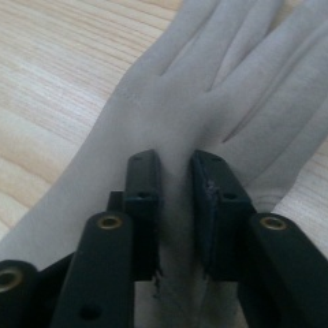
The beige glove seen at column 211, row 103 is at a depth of 103 mm.
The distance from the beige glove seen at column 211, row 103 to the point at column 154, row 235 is 52 mm.
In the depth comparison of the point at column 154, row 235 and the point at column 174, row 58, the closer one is the point at column 154, row 235.
